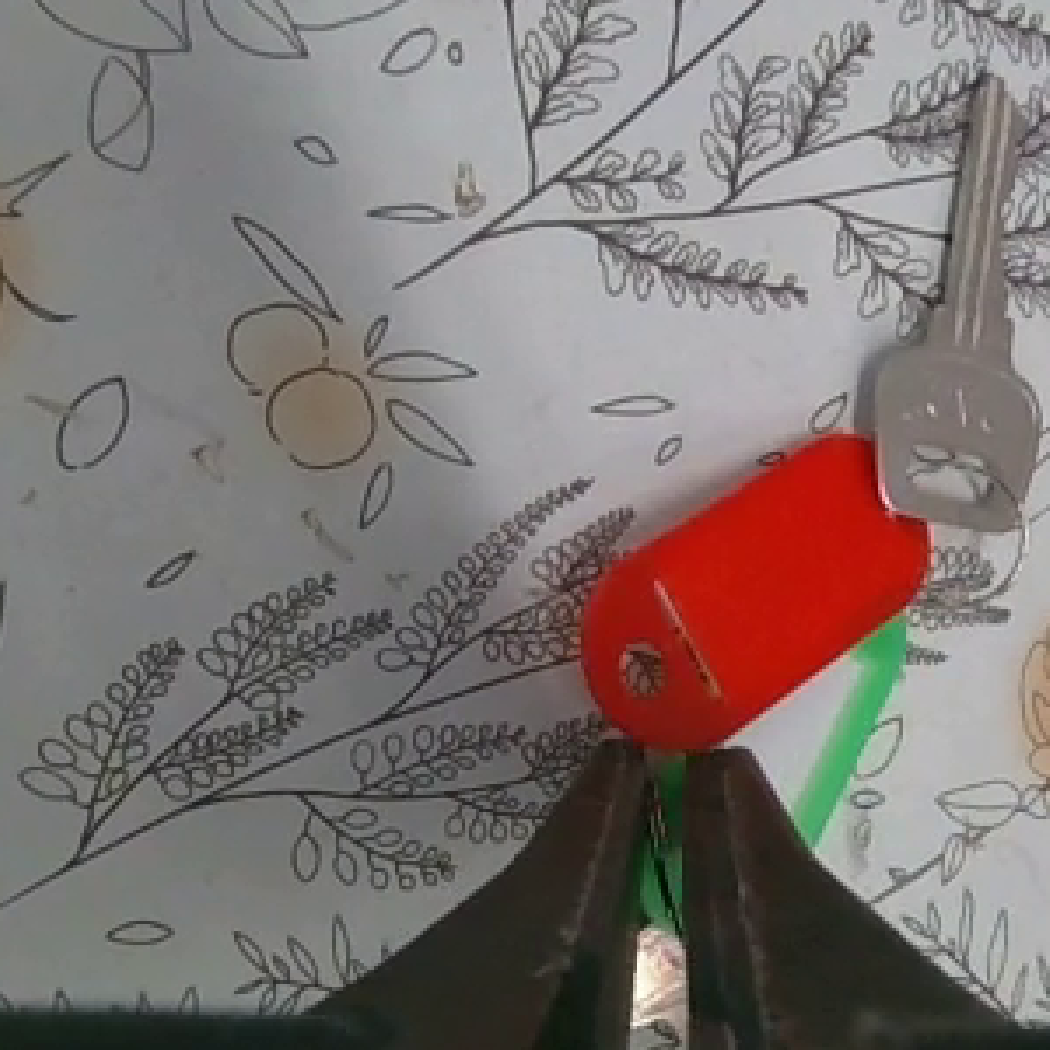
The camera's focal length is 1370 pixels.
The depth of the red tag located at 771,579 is 0.143 meters.
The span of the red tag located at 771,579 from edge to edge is 0.021 meters.
